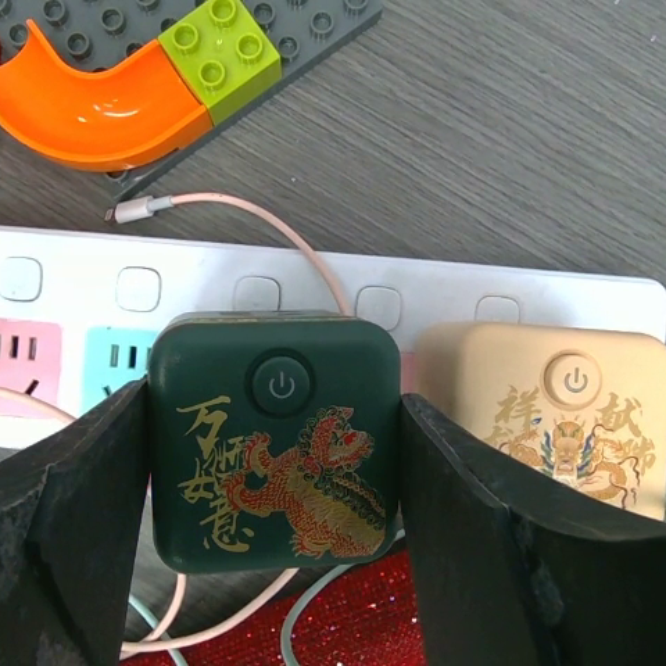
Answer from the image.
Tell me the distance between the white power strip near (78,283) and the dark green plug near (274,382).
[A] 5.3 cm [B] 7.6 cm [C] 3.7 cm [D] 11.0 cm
[D]

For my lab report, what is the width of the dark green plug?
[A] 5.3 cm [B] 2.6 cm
[A]

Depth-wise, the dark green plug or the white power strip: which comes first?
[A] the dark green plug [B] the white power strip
[A]

